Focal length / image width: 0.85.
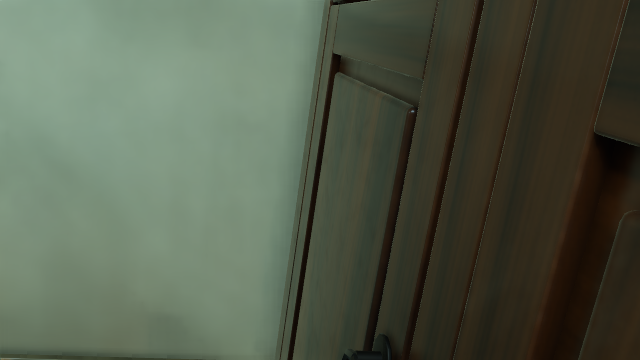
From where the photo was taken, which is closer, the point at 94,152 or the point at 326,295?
the point at 326,295

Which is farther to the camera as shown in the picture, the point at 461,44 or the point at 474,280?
the point at 461,44

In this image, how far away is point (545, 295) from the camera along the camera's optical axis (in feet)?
0.669

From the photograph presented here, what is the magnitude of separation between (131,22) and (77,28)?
6.9 centimetres

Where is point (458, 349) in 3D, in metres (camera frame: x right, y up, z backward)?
(0.067, -0.082, -0.266)

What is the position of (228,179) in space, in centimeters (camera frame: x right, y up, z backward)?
(-13.5, 0.1, -80.8)

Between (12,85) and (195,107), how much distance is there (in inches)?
9.36

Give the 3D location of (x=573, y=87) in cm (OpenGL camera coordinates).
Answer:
(9.2, 3.4, -19.8)

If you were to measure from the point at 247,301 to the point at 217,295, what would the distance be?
4.8cm

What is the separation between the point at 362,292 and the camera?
1.436ft

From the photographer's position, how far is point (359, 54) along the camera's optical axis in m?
0.512

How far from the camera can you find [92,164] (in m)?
0.770

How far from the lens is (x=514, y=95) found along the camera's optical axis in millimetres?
243

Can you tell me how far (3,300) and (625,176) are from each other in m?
0.859

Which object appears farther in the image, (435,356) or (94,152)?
(94,152)

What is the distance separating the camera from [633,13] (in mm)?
172

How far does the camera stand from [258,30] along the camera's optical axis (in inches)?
29.77

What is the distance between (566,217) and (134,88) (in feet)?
2.189

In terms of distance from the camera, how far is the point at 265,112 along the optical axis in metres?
0.789

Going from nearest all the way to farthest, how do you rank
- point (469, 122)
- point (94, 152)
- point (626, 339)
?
point (626, 339) → point (469, 122) → point (94, 152)

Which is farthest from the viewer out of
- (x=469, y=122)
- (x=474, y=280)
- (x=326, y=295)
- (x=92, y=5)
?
(x=92, y=5)

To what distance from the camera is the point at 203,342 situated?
0.876 m

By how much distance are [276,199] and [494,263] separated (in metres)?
0.606
